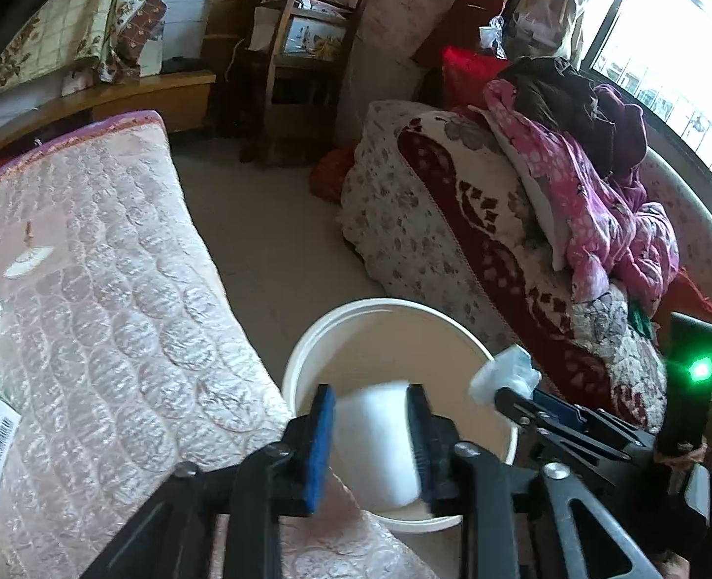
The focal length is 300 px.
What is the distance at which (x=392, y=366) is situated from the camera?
0.433 metres

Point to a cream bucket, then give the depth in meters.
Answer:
(319, 333), 0.314 meters

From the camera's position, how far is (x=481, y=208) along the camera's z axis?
1.771ft

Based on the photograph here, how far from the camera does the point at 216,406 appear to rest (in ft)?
0.491

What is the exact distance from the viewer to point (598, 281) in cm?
43.8

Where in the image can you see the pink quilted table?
(97, 323)

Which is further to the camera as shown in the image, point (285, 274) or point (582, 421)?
point (285, 274)

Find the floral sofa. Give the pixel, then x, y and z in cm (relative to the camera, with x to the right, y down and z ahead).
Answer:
(442, 215), at (17.9, -15.8, 60.4)

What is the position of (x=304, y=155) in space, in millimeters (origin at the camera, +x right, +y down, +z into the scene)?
(-243, -622, 1296)

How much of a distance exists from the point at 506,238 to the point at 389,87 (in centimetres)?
116.1

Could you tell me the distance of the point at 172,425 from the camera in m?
0.133

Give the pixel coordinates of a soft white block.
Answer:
(373, 451)

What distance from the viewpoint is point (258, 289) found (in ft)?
2.646

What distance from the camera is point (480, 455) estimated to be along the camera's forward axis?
0.066m

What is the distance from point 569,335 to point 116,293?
0.626m

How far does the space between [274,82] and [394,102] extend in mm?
670

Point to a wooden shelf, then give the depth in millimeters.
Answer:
(306,61), 1015 millimeters

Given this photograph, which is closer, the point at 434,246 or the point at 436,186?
the point at 436,186

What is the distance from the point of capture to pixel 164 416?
134mm

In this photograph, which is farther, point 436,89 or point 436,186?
point 436,89

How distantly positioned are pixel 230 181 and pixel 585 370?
1.304 metres

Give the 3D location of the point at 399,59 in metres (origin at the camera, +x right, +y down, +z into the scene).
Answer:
(0.194, -1.123, 1.141)
